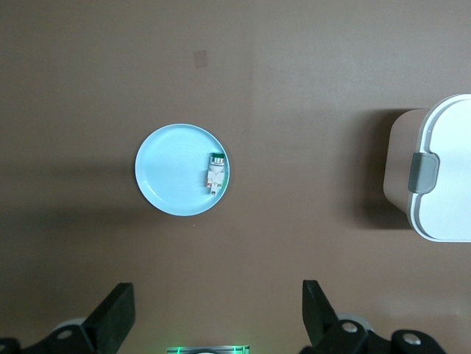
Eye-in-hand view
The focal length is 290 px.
fingertip plane to the box located at 441,178 (cm) = 28.6
the box located at 441,178 left or right of hand = right
